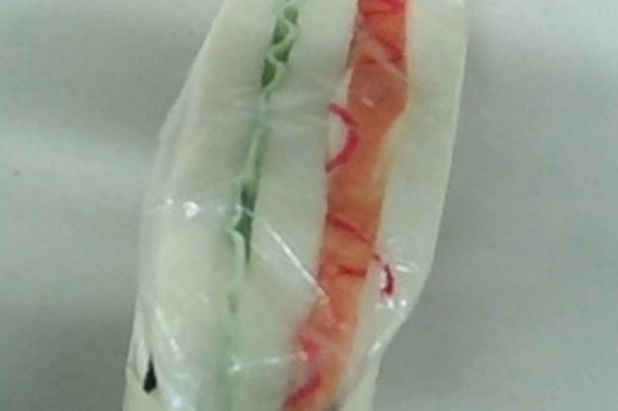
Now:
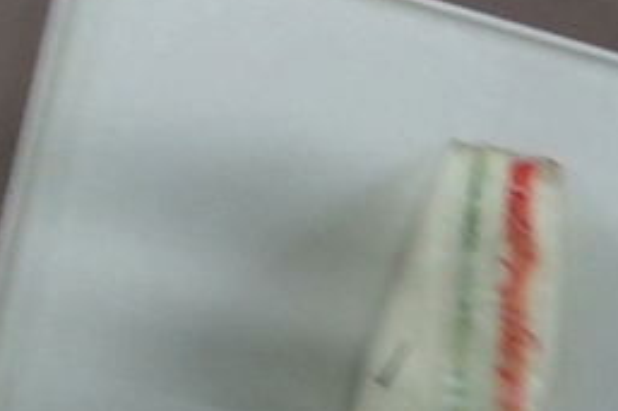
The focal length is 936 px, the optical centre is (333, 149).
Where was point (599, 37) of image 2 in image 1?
out of view
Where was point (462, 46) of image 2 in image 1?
out of view
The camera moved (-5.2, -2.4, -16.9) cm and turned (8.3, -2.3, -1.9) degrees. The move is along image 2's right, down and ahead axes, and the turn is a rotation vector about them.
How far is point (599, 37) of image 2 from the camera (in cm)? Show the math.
In image 1: out of view, so can't triangulate
Estimated depth ≈ 38.8 cm
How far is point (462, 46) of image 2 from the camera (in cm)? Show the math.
In image 1: out of view, so can't triangulate
Estimated depth ≈ 38.4 cm
